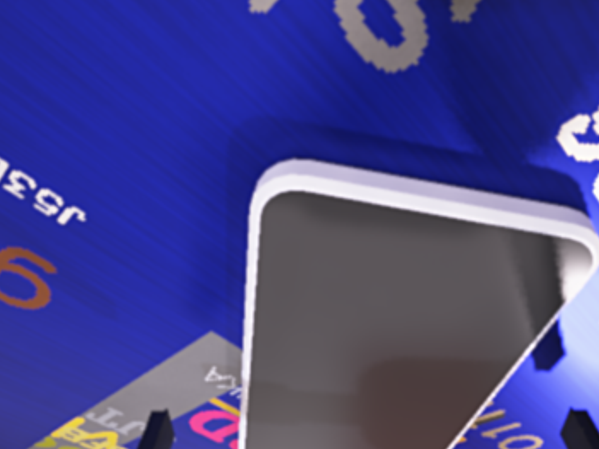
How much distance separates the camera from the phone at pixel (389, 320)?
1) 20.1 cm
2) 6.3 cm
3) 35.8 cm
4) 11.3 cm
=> 4
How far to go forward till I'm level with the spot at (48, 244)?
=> 1.1 cm
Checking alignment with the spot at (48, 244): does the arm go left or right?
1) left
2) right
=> 1
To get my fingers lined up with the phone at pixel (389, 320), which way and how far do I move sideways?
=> 0.3 cm to the right
